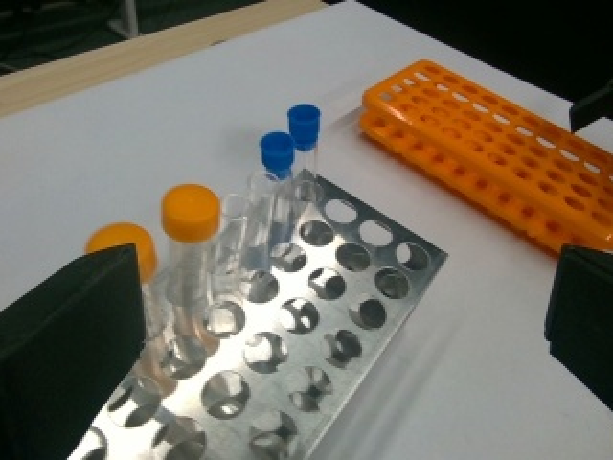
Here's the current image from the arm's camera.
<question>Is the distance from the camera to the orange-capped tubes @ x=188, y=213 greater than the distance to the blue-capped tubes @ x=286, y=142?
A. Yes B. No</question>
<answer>B</answer>
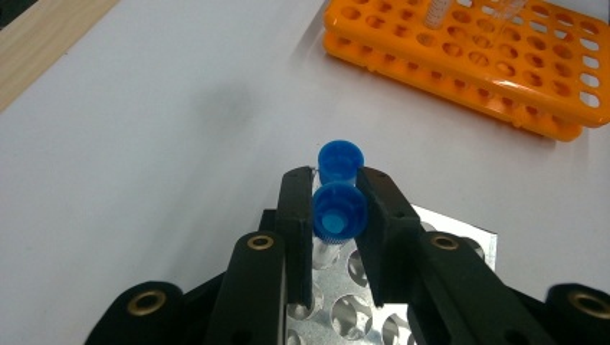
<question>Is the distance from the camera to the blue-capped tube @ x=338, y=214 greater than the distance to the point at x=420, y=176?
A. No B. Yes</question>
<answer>A</answer>
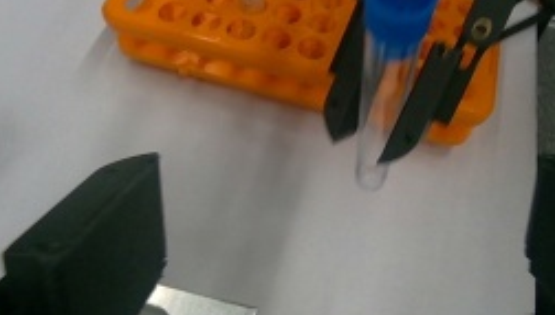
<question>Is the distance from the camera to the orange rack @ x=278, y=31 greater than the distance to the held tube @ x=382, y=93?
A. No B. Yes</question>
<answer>B</answer>
